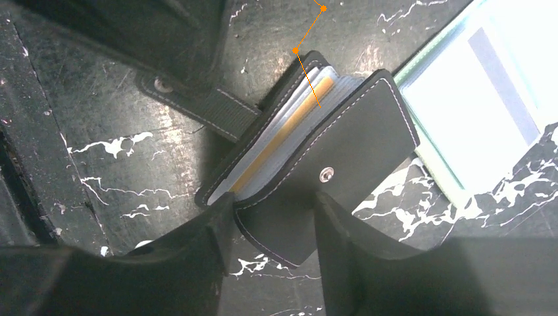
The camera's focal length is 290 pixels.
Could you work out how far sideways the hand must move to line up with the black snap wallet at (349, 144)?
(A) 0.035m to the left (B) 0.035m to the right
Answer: (B)
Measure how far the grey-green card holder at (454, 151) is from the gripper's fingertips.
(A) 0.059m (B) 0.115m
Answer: (B)
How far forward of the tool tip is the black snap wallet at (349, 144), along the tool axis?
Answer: 0.012m
